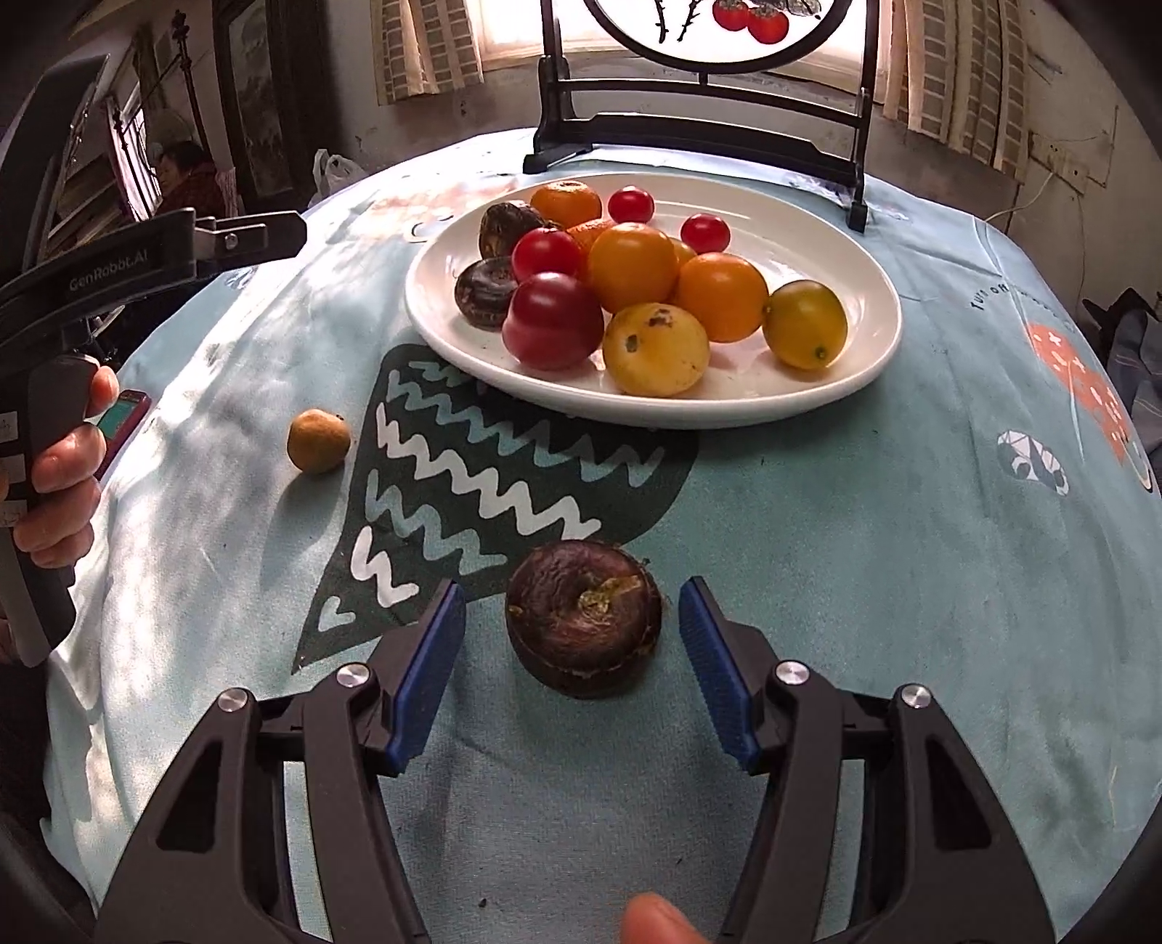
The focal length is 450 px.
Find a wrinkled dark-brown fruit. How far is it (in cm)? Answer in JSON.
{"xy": [582, 608], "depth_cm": 10.9}
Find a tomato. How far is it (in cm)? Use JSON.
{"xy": [554, 326], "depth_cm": 16.1}
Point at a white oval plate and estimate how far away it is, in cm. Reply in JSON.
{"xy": [805, 237], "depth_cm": 23.0}
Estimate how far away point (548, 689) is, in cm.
11.4
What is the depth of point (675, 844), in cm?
8.3
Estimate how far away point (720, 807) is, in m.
0.09
